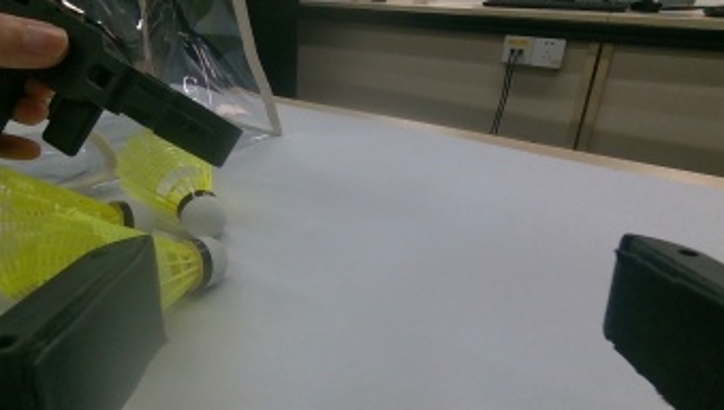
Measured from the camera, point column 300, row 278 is 25 centimetres away.
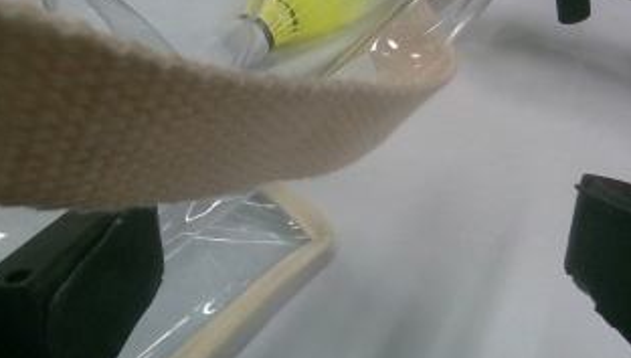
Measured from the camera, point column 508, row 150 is 26 centimetres away.
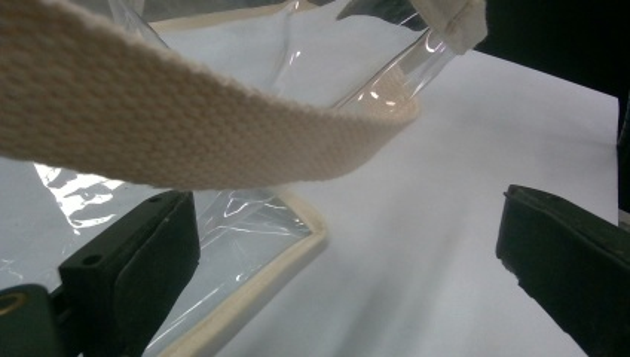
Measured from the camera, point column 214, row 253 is 17 centimetres away.
